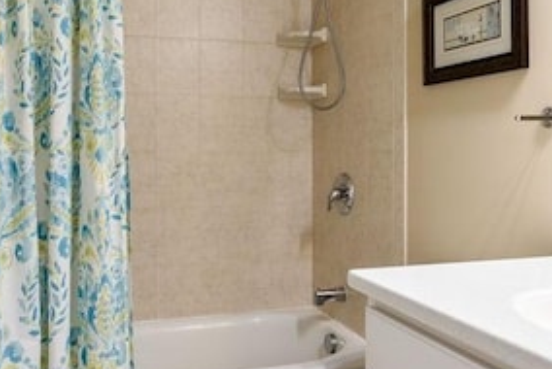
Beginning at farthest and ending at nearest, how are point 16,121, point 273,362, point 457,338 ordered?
point 273,362 > point 16,121 > point 457,338

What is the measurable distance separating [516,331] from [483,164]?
33.4 inches

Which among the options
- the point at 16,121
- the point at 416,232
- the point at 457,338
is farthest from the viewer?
the point at 416,232

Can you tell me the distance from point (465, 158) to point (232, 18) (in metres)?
1.28

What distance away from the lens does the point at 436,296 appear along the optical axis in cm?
85

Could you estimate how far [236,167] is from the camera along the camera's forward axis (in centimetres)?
241

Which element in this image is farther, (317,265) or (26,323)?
(317,265)

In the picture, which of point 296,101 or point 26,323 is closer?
point 26,323

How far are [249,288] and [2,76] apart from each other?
4.58ft

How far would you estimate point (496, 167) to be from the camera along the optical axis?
142 cm

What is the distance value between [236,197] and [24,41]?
1.17m

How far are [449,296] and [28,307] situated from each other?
114cm

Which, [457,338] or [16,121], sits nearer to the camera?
[457,338]

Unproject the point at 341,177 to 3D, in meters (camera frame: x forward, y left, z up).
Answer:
(2.20, -0.26, 0.03)

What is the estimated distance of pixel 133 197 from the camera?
2264 millimetres

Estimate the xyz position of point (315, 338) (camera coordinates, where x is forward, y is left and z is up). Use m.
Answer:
(2.34, -0.16, -0.64)

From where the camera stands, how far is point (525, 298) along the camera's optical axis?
2.88 ft

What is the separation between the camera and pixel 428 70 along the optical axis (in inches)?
65.3

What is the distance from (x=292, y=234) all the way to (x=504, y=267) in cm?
148

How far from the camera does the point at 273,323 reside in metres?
2.38

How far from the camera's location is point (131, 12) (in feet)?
7.24

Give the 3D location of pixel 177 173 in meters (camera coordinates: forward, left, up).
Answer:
(2.32, 0.43, 0.05)

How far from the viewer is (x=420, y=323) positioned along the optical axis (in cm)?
84
